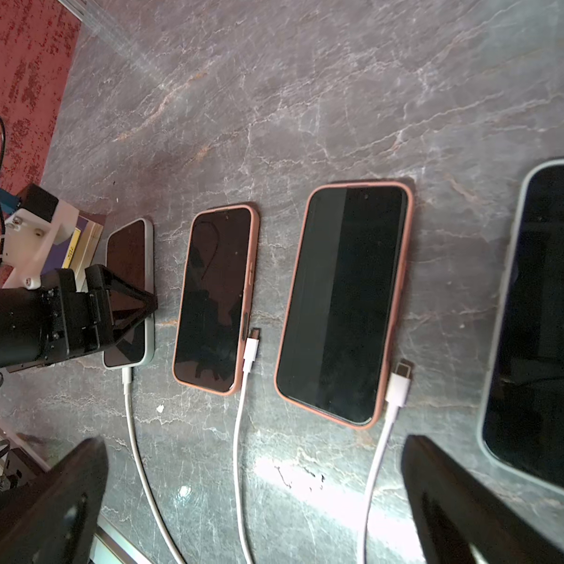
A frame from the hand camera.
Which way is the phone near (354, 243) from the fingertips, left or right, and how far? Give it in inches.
right by 2.8 inches
